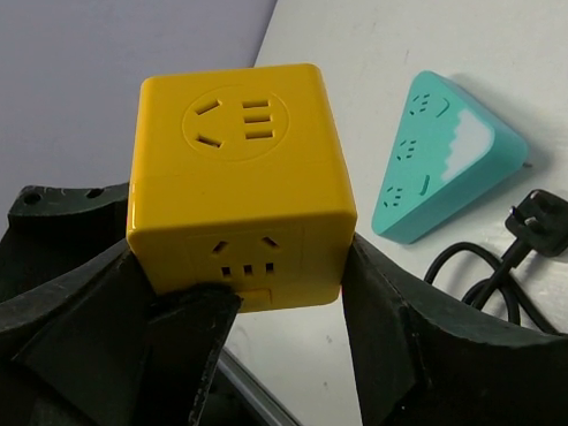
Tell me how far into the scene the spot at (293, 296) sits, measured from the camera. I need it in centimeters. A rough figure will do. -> 15 centimeters.
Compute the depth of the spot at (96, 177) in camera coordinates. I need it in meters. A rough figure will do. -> 0.68 meters.
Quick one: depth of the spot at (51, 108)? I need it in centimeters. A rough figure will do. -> 63 centimeters.
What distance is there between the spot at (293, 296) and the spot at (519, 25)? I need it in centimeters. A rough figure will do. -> 34 centimeters.
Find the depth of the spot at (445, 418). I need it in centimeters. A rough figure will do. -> 7 centimeters.
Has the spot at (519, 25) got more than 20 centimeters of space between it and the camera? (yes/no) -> Yes.
